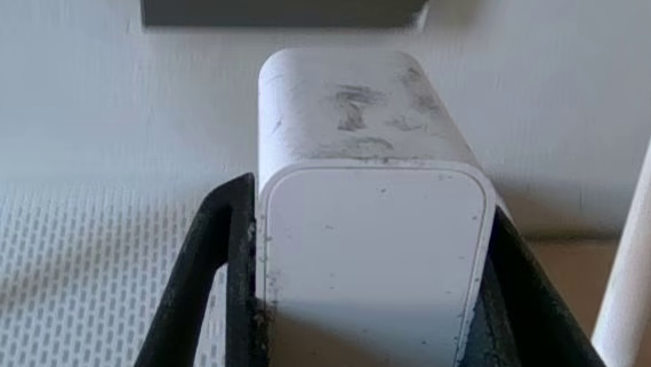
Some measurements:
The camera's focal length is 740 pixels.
[request] Which one is deeper in the image, the white adapter at pixel (370, 295) or the white router at pixel (45, 353)?
[reply] the white router
[request] Calculate the distance from the white router at pixel (45, 353) to the point at (145, 201).
[reply] 2.6 inches
[request] How far is it from the point at (597, 166) over to the white adapter at pixel (370, 295)?
[reply] 9.2 inches
[request] What's the distance from my viewpoint to the point at (563, 247)?
[reply] 12.1 inches
[request] In this picture, how far from the camera is the point at (19, 213)?
[reply] 10.0 inches
[request] Compute the depth of the point at (594, 65) in camera coordinates.
[reply] 10.7 inches
[request] Taking depth into account, what's the distance between the point at (19, 213) and the point at (593, 287)?
[reply] 8.5 inches
